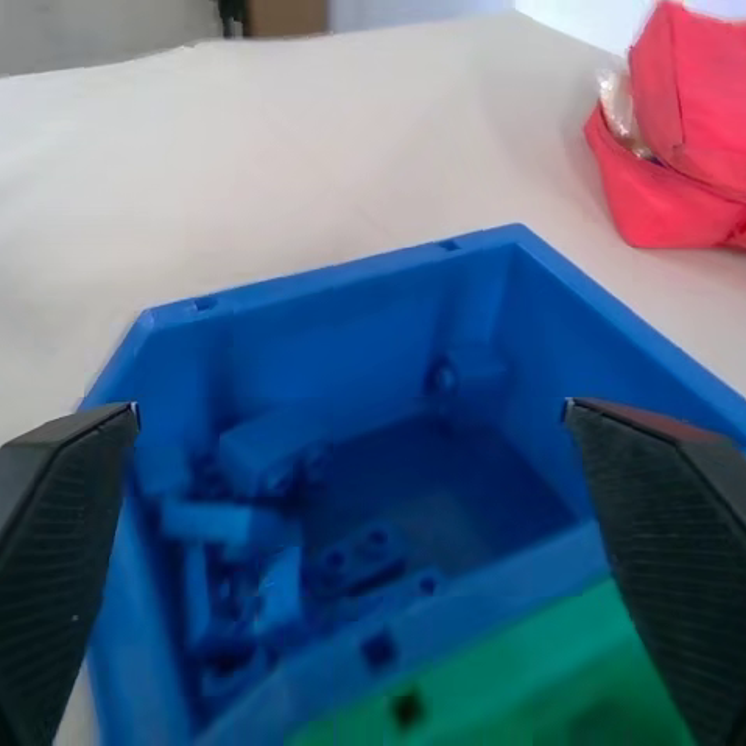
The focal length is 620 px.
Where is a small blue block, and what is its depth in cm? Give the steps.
Location: (279, 446)
Edge pixels: (228, 477), (323, 431)
Size in pixels = sqrt((323 - 228)^2 + (477 - 431)^2) = 106 px
Physical size: about 3.5 cm
Depth = focal length * physical size / size in pixels = 620 * 3.5 / 106 = 20.5 cm
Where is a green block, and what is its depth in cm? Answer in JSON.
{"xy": [539, 687], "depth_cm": 12.1}
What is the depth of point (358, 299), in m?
0.21
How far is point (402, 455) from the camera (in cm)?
23.8
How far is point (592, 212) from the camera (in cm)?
40.8
